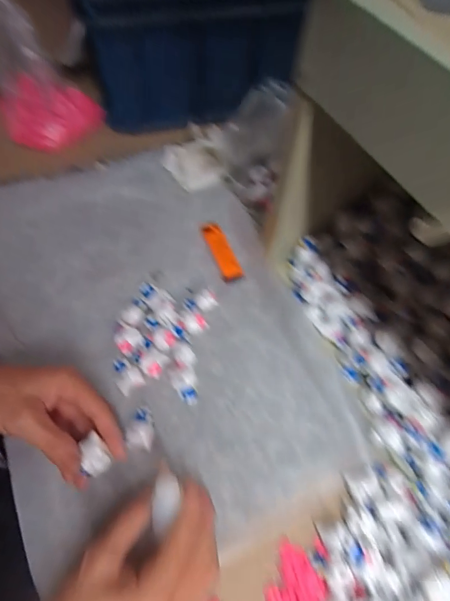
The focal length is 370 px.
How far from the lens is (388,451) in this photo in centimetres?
33.1

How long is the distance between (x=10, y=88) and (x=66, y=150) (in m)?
0.098

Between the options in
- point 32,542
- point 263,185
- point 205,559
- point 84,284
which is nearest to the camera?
point 205,559

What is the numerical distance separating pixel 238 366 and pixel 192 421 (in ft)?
0.234

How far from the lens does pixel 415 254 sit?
0.356m

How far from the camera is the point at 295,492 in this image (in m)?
0.325

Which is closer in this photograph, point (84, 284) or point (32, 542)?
point (32, 542)

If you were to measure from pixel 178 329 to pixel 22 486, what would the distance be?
0.187 metres

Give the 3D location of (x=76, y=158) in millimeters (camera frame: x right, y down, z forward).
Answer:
(-200, -191, 505)

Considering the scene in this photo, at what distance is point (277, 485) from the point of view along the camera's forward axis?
12.92 inches

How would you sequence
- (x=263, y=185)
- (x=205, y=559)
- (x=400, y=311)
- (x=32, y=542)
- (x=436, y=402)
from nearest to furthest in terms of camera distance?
1. (x=205, y=559)
2. (x=32, y=542)
3. (x=436, y=402)
4. (x=400, y=311)
5. (x=263, y=185)

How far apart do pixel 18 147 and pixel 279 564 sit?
0.564 meters

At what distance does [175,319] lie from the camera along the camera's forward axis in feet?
1.282

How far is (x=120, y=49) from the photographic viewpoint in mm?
509

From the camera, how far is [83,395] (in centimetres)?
29.4

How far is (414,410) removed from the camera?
32.2 centimetres

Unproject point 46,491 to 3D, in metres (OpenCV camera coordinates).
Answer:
(-0.147, 0.157, 0.307)

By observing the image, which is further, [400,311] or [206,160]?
[206,160]

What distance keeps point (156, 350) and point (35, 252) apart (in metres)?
0.185

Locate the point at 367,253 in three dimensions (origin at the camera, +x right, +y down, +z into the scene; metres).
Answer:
(0.145, -0.047, 0.381)

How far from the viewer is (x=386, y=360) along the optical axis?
34.6 centimetres

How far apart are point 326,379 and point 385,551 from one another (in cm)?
14.4
